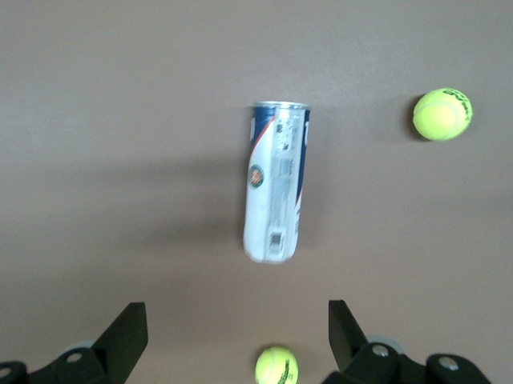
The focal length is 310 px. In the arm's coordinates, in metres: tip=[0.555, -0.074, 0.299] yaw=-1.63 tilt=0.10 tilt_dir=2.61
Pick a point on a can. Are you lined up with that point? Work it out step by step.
Can: pixel (278, 138)
Spot straight below the gripper: (256, 201)
Error right in the image ≈ 0.027 m
Error up in the image ≈ 0.082 m
Image right, in the arm's axes = (cos(yaw), sin(yaw)) = (cos(-1.63), sin(-1.63)) = (-0.059, -0.998)
Image up, in the arm's axes = (-sin(yaw), cos(yaw)) = (0.998, -0.059)
Move = error right × image right + error up × image up = 0.027 × (-0.059, -0.998) + 0.082 × (0.998, -0.059) = (0.080, -0.032) m
New position = tip + move = (0.555, -0.074) + (0.080, -0.032) = (0.635, -0.106) m
Length of the move = √(0.080² + (-0.032)²) = 0.086 m
Lined up (within 0.02 m)? 0.086 ≥ 0.02, so no
